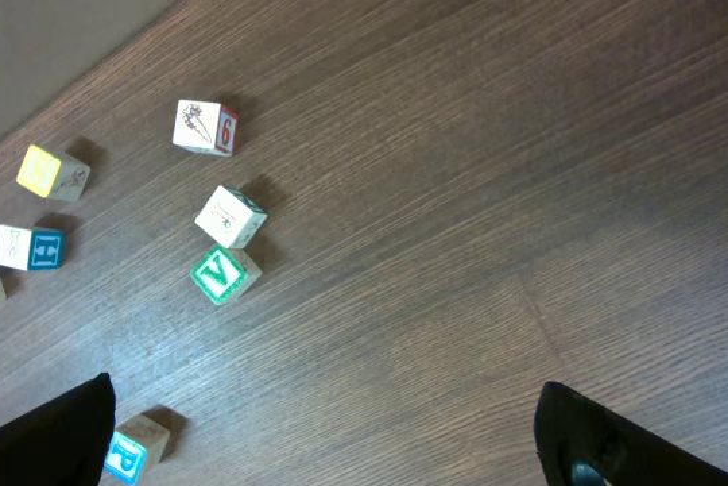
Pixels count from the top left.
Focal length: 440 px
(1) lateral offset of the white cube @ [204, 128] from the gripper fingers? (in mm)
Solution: 79 mm to the left
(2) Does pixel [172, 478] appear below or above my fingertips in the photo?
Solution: below
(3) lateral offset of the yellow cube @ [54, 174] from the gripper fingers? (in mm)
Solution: 191 mm to the left
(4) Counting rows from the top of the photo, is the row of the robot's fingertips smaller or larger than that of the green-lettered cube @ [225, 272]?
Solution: larger
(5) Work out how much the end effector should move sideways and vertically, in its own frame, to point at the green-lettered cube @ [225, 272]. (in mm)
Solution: 64 mm to the left and 62 mm down
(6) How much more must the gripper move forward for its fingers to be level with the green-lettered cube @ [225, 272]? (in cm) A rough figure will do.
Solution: approx. 17 cm
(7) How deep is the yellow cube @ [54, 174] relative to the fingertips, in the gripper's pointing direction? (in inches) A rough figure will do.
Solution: approx. 9 in
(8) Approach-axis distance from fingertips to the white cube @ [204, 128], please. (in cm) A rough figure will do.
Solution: approx. 21 cm
